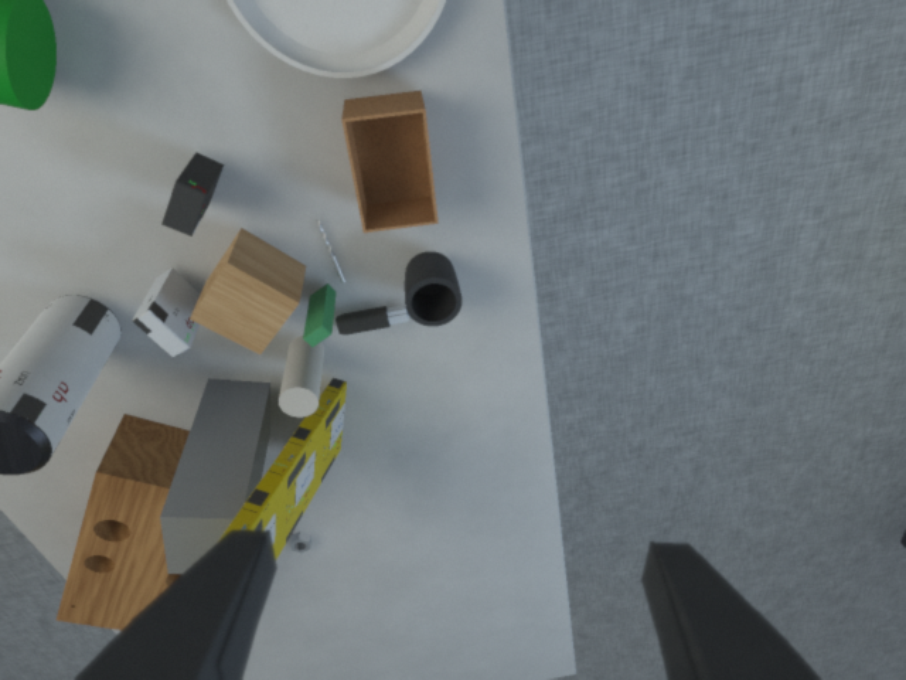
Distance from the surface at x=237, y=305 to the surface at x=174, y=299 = 0.05 m
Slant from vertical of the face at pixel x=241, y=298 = 90 deg
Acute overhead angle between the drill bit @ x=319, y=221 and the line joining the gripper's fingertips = 75 deg
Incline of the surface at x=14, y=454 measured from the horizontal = 0 deg
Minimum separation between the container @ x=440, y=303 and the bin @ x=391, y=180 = 0.04 m
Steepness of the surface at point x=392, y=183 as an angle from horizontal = 0 deg
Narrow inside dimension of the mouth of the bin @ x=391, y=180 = 0.05 m
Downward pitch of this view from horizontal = 54 deg
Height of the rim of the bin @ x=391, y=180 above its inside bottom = 0.04 m
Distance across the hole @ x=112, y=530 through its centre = 0.03 m
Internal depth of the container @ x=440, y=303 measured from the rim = 0.04 m
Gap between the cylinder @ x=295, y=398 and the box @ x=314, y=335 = 0.03 m
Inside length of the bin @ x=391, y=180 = 0.07 m
